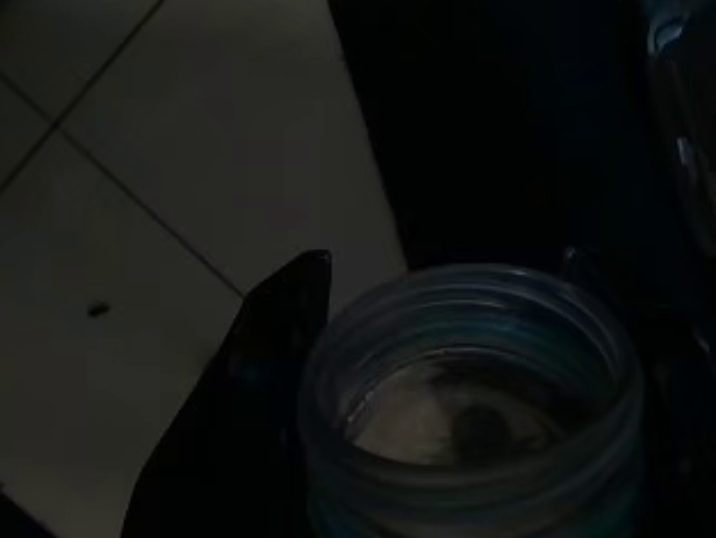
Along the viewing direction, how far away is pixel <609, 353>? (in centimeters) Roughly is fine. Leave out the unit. 8
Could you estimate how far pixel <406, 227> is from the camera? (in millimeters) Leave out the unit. 673
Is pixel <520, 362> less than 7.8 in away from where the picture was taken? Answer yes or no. Yes
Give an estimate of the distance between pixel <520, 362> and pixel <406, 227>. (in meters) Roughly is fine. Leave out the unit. 0.59
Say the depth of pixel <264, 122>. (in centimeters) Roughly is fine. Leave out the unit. 65
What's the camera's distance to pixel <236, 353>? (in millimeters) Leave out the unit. 85
